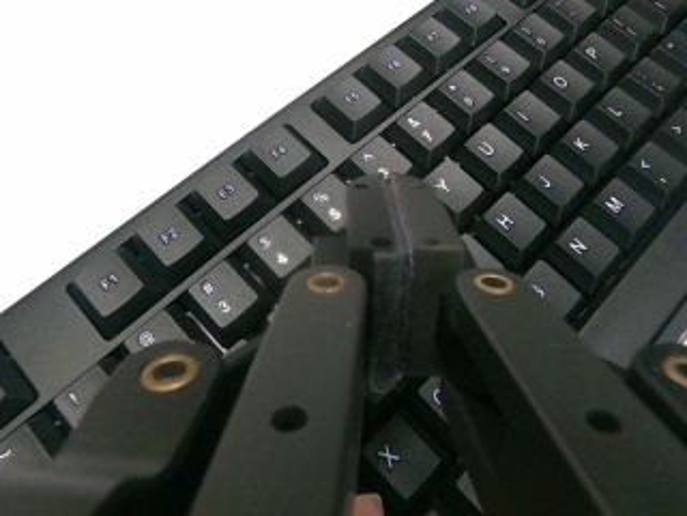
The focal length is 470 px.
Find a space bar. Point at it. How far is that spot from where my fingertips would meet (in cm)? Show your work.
Where the fingertips would meet: pixel (372, 237), depth ≈ 10.8 cm
Space bar: pixel (627, 319), depth ≈ 12.1 cm
Forward = object depth − fingertip depth = 12.1 − 10.8 = 1.3 cm
Right of the fingertips ≈ 6.7 cm
Down from the fingertips ≈ 2.1 cm
Distance = √(forward² + right² + down²) = √(1.3² + 6.7² + 2.1²) = 7.1 cm
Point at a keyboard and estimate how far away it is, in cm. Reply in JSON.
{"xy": [593, 121], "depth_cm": 14.3}
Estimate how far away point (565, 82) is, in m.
0.146
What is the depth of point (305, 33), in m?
0.178
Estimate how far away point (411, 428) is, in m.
0.107
